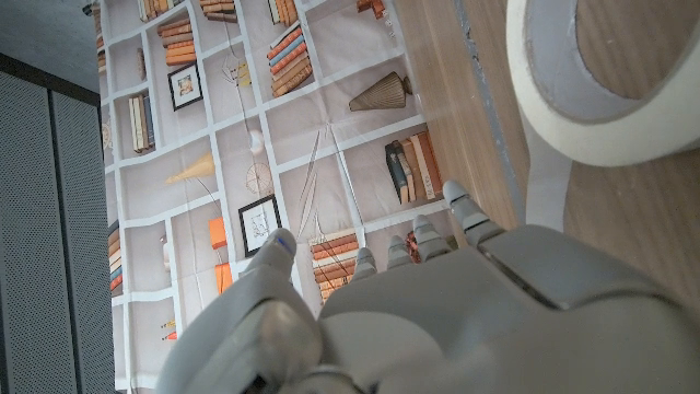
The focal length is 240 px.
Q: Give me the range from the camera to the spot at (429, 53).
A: It's about 38.0 cm away.
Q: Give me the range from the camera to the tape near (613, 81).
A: It's about 11.8 cm away.
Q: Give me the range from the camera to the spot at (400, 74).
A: It's about 52.3 cm away.
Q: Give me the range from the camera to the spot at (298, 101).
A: It's about 56.7 cm away.
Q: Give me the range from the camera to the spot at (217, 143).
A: It's about 60.2 cm away.
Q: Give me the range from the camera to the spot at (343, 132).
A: It's about 53.3 cm away.
